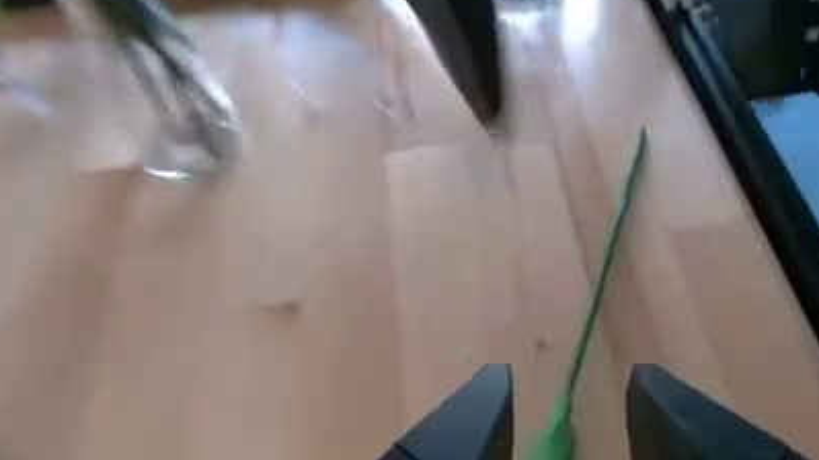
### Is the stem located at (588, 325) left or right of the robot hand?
right

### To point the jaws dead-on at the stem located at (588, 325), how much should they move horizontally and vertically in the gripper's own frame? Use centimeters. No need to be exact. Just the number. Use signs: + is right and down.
(3, 7)

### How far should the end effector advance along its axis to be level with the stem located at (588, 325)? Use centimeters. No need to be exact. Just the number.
19

